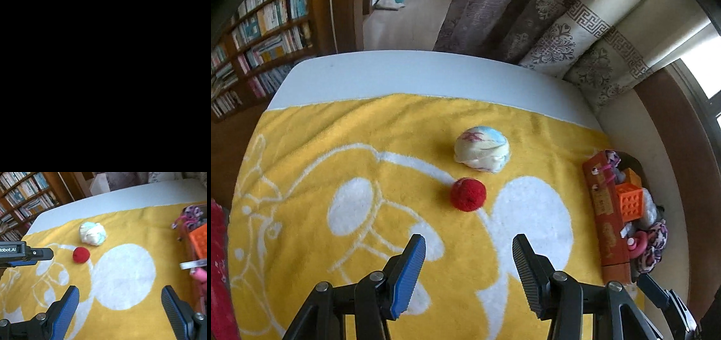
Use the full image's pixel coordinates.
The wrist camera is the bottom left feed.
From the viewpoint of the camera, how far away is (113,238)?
1.180 feet

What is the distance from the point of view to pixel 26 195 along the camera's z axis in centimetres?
139.7

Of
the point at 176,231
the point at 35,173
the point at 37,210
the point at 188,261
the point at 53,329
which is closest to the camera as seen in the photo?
the point at 53,329

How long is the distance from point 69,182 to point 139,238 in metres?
1.426

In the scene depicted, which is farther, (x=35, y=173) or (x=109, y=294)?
(x=35, y=173)

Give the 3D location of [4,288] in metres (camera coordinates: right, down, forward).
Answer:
(-0.361, 0.120, 0.414)

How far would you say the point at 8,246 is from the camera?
0.455 feet

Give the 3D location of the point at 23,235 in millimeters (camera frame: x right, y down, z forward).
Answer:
(-1251, -300, 1945)

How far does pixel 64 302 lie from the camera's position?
0.313 ft

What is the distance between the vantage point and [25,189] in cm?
132.7

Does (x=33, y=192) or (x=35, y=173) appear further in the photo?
(x=33, y=192)

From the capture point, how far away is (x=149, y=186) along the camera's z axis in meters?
0.470

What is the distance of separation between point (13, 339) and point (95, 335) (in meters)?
0.189

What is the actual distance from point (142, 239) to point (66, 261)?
204mm

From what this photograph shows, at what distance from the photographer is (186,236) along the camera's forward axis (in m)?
0.230

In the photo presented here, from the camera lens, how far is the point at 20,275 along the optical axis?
41.9 centimetres

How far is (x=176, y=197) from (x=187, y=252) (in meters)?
0.234
